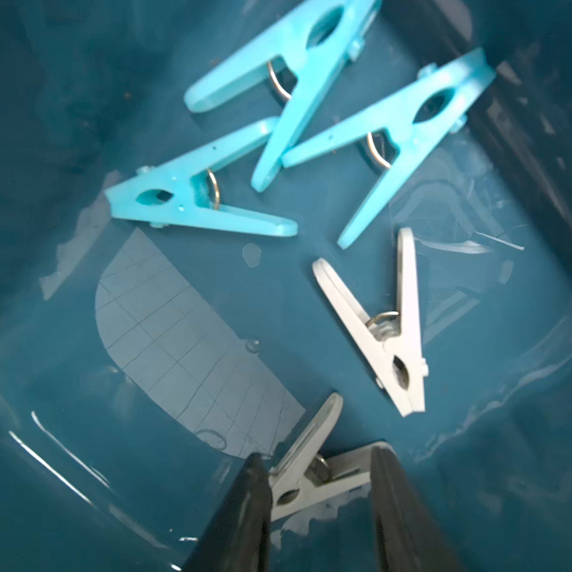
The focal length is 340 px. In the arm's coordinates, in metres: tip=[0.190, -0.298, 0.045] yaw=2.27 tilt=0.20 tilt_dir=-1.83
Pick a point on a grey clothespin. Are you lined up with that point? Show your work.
Grey clothespin: at (305, 476)
Where the gripper would land: (317, 398)
Error right in the image ≈ -0.004 m
Error up in the image ≈ -0.027 m
Image right, in the arm's axes = (cos(yaw), sin(yaw)) = (cos(2.27), sin(2.27)) = (-0.644, 0.765)
Image up, in the arm's axes = (-sin(yaw), cos(yaw)) = (-0.765, -0.644)
Move = error right × image right + error up × image up = -0.004 × (-0.644, 0.765) + (-0.027) × (-0.765, -0.644) = (0.023, 0.014) m
Goal = tip + move = (0.190, -0.298) + (0.023, 0.014) = (0.213, -0.284) m
Distance to move = √(0.023² + 0.014²) = 0.027 m
Lined up (within 0.02 m)? 0.027 ≥ 0.02, so no
